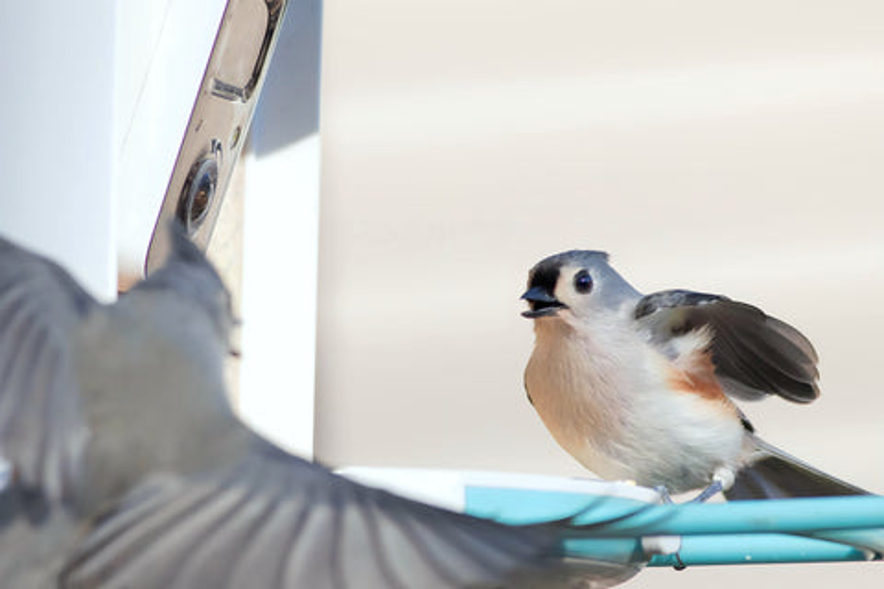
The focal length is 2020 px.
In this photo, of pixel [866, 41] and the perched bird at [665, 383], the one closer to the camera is the perched bird at [665, 383].
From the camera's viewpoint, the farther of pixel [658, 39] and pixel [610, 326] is pixel [658, 39].
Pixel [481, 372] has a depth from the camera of eighty-eight centimetres.
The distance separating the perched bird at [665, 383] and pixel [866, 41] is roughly twenty-six centimetres.
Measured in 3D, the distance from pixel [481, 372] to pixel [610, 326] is twenty centimetres.
